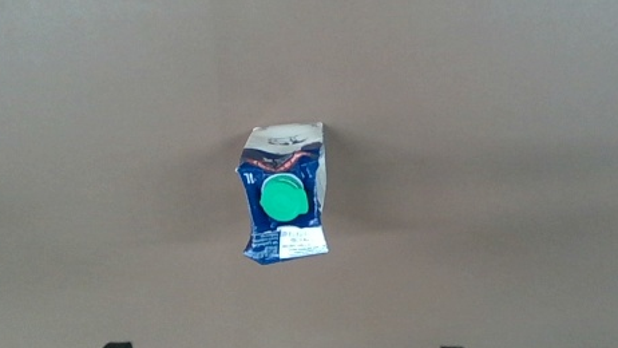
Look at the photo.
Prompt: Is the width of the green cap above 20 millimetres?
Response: yep

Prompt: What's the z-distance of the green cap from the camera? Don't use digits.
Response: three hundred seventy-one millimetres

